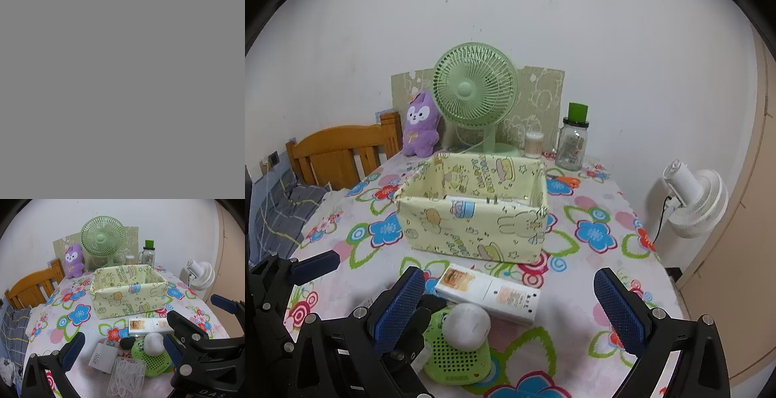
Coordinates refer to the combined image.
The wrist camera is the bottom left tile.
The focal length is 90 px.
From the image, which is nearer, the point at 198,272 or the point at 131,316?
the point at 131,316

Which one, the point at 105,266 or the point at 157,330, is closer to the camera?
the point at 157,330

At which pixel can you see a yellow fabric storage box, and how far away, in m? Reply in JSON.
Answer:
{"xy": [130, 296], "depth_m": 0.221}

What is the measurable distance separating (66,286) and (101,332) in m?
0.374

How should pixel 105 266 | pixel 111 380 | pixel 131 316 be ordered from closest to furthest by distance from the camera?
pixel 111 380 < pixel 131 316 < pixel 105 266

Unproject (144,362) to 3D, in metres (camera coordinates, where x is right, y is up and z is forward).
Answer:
(0.038, -0.104, 0.148)

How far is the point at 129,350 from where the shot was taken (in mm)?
195

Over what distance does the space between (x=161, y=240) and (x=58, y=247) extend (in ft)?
2.435

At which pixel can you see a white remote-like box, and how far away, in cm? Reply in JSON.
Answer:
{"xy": [147, 325], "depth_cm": 21.9}

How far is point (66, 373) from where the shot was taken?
14.5 centimetres

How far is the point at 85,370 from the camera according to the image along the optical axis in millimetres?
158

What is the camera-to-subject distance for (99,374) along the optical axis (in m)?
0.154

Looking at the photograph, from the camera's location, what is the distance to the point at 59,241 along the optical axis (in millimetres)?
415

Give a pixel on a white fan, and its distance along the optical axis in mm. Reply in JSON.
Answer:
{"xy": [200, 275], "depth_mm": 557}

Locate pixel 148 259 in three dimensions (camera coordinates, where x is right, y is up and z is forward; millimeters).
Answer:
(146, 276, 499)

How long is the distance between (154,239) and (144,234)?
0.089 metres

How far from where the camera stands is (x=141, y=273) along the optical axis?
0.343 metres

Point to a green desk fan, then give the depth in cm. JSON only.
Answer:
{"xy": [102, 240], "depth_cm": 32.9}

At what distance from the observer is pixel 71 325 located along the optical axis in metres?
0.251

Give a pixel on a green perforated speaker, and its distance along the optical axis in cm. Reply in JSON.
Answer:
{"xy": [151, 361], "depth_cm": 16.7}

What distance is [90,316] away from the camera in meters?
0.274

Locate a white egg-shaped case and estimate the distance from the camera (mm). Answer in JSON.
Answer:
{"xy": [154, 343], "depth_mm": 175}

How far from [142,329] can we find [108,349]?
8.9 cm
